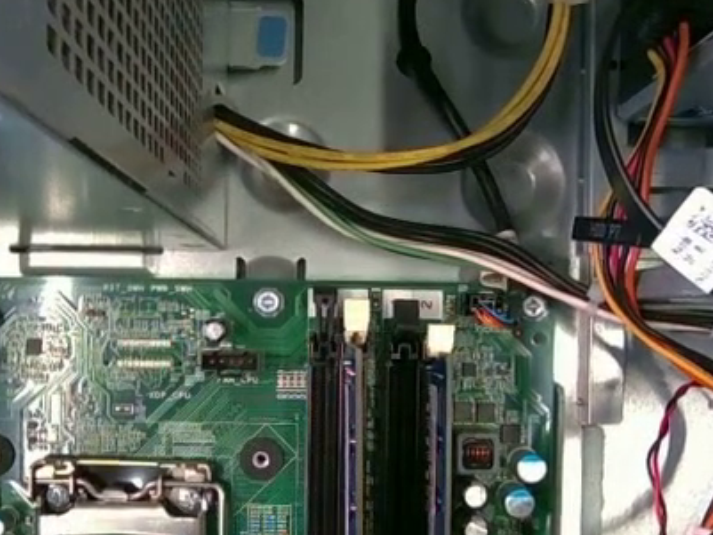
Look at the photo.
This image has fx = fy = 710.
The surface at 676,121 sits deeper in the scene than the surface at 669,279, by 4 cm.
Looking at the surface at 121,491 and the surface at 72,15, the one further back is the surface at 121,491.
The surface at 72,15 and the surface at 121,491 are 14 cm apart.
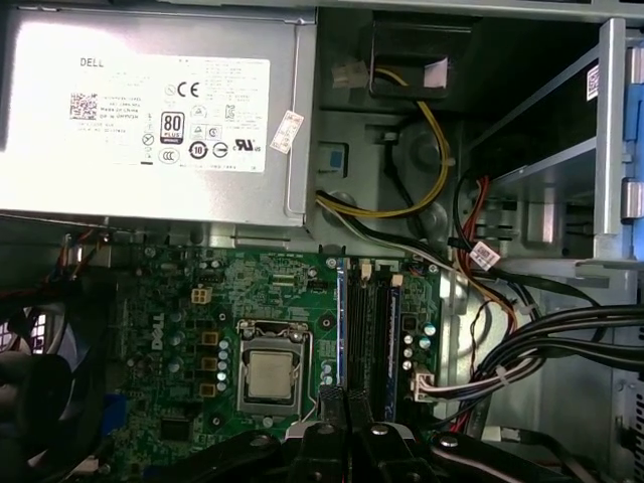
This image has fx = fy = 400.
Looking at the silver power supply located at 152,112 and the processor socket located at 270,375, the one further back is the processor socket.
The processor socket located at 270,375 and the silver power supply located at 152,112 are 19 cm apart.
